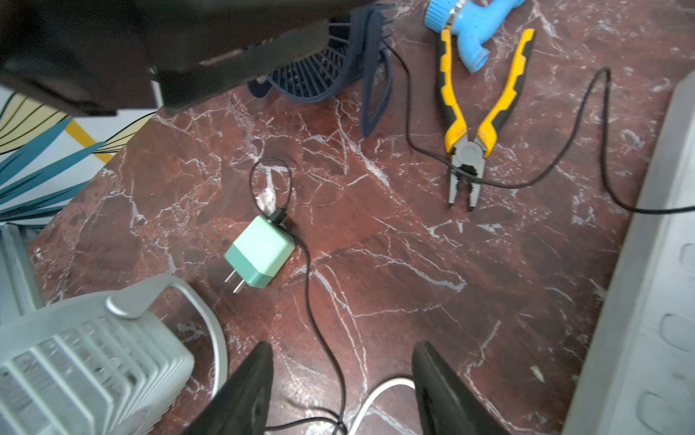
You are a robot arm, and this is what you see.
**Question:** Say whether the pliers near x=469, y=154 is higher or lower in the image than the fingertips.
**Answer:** The pliers near x=469, y=154 is higher in the image.

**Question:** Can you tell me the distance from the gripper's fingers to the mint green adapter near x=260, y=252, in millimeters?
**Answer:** Something like 133 millimeters.

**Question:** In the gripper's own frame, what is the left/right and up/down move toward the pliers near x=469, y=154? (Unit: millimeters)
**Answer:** The alignment correction needed for the pliers near x=469, y=154 in the gripper's own frame is 104 millimeters right and 40 millimeters up.

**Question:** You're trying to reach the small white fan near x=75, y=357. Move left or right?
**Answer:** From what I can see, left.

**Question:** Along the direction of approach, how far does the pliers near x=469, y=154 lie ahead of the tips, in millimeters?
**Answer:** Around 139 millimeters to go.

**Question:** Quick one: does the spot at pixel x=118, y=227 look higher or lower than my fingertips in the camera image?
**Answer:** In the camera image, the spot at pixel x=118, y=227 appears higher than the fingertips.

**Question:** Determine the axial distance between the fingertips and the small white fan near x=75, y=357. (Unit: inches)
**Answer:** Estimated 0.7 inches.

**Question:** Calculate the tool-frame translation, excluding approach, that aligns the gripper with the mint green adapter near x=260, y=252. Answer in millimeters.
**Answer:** It's 71 millimeters left and 31 millimeters down in the gripper's frame.

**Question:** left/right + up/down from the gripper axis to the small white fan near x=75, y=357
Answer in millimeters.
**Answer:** The alignment correction needed for the small white fan near x=75, y=357 in the tool frame is 136 millimeters left and 28 millimeters down.

